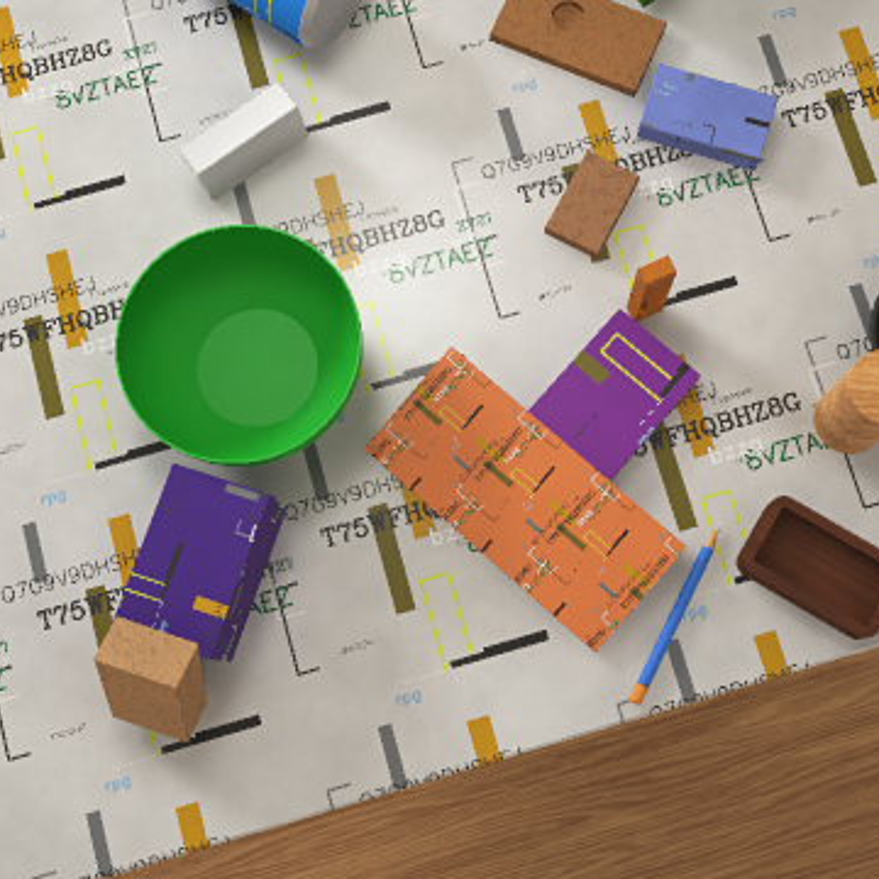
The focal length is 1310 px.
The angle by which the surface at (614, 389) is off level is 0 deg.
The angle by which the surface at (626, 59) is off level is 0 deg.
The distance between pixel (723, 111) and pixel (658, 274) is 142 mm.
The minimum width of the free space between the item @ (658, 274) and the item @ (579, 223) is 35 mm.
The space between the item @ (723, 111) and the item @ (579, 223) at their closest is 25 mm.
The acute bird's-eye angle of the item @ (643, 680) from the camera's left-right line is 63 deg.
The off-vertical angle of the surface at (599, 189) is 90 deg.
